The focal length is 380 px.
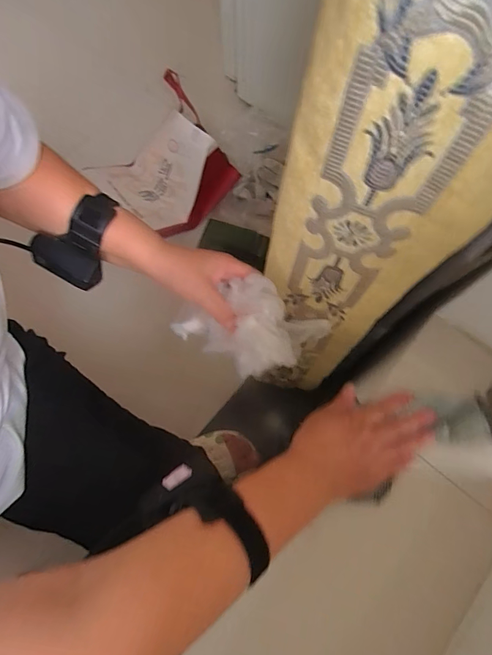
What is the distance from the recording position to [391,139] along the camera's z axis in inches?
8.80

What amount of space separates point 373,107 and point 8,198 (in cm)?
33.3

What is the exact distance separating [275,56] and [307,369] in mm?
774

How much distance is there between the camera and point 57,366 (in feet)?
1.65

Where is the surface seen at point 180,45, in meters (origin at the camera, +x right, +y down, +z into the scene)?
(-0.252, -1.080, 1.458)

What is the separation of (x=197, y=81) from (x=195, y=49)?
0.17 metres

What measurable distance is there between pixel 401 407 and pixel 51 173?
1.427 feet

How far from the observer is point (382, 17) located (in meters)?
0.18

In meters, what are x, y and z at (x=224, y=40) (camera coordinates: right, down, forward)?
(-0.056, -0.767, 1.016)

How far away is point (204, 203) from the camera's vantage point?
3.120 ft

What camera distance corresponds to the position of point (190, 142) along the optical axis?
0.90 metres

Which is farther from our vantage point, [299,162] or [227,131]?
[227,131]

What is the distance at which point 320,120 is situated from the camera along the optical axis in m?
0.25

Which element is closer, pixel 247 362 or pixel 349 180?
pixel 349 180

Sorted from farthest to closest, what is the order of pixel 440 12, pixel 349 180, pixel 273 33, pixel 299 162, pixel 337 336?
1. pixel 273 33
2. pixel 337 336
3. pixel 299 162
4. pixel 349 180
5. pixel 440 12

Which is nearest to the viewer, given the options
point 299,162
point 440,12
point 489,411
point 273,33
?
point 440,12

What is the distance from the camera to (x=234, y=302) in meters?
0.40

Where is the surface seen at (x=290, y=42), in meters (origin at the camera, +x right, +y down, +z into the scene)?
(0.101, -0.652, 0.870)

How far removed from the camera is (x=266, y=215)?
37.19 inches

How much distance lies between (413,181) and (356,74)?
7.5cm

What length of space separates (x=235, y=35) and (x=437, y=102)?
1020 mm

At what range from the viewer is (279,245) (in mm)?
402

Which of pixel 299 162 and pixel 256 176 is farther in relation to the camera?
pixel 256 176
